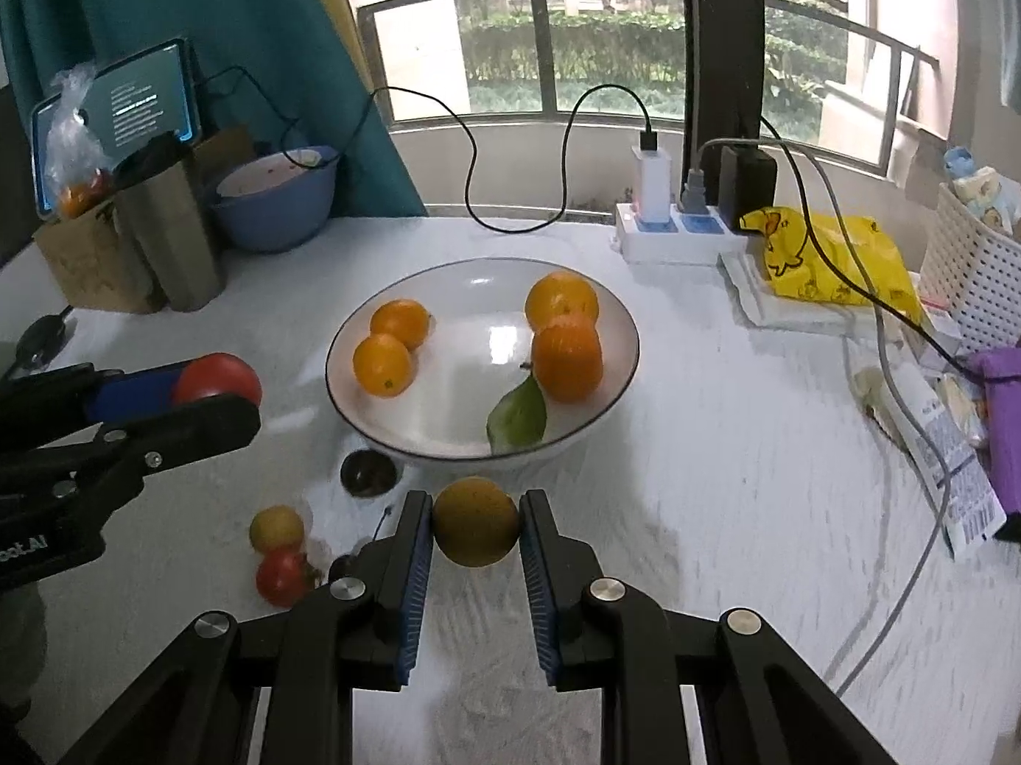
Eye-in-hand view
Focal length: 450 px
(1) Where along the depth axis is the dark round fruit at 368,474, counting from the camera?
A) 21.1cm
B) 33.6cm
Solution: A
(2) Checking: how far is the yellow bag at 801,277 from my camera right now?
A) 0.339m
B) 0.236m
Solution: B
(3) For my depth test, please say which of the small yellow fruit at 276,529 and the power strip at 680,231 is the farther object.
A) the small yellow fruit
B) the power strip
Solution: B
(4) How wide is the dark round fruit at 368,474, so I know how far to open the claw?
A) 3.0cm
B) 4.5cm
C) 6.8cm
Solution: A
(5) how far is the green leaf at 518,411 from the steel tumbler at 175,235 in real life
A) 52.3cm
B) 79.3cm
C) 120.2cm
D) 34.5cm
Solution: D
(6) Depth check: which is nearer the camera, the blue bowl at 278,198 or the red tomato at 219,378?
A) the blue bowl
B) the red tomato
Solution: B
